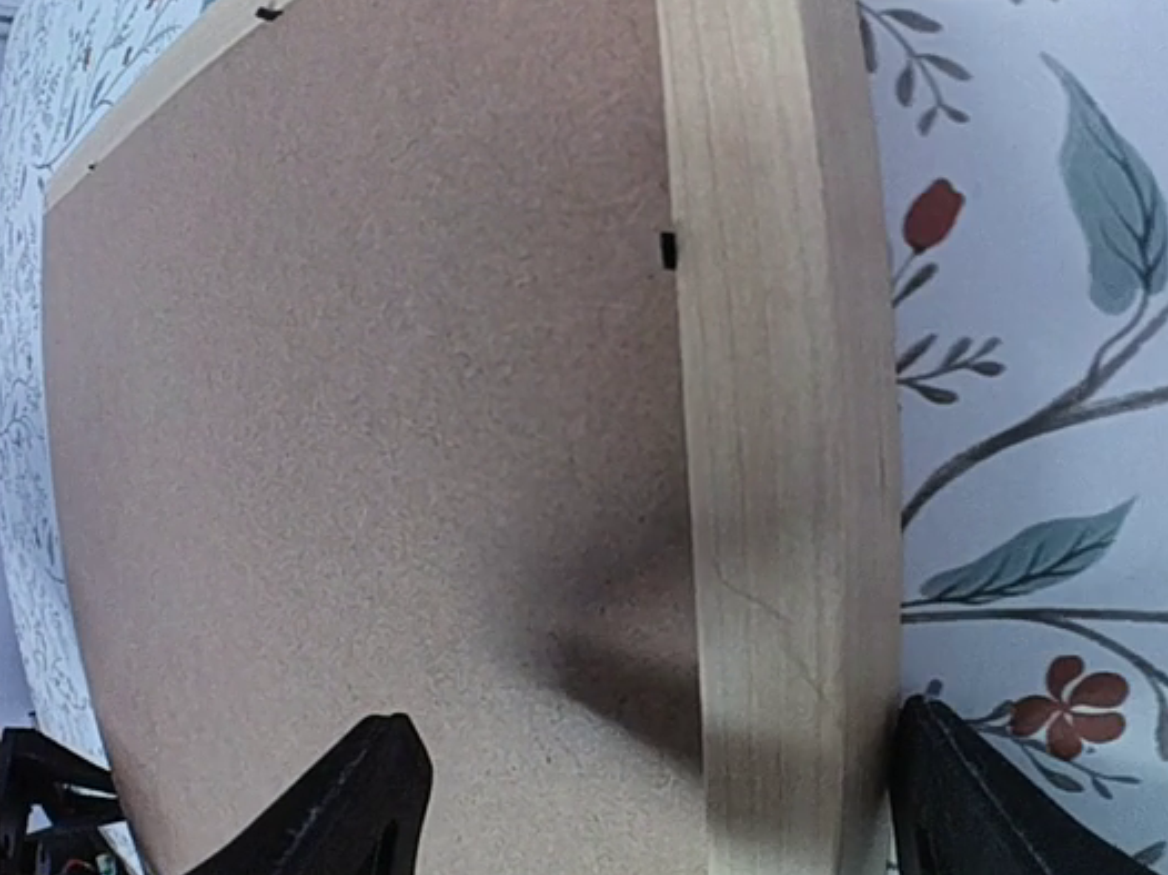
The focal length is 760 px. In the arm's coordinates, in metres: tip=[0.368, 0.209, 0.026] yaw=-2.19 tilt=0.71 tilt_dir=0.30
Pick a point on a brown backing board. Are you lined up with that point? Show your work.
Brown backing board: pixel (363, 369)
Where the gripper would land, going straight down: (686, 728)
Offset right in the image ≈ -0.070 m
Offset up in the image ≈ 0.052 m
Image right, in the arm's axes = (cos(yaw), sin(yaw)) = (cos(-2.19), sin(-2.19)) = (-0.580, -0.814)
Image up, in the arm's axes = (-sin(yaw), cos(yaw)) = (0.814, -0.580)
Move = offset right × image right + offset up × image up = -0.070 × (-0.580, -0.814) + 0.052 × (0.814, -0.580) = (0.083, 0.027) m
Goal = tip + move = (0.368, 0.209) + (0.083, 0.027) = (0.451, 0.236) m
Distance to move = √(0.083² + 0.027²) = 0.087 m
Lined up (within 0.02 m)? 0.087 ≥ 0.02, so no
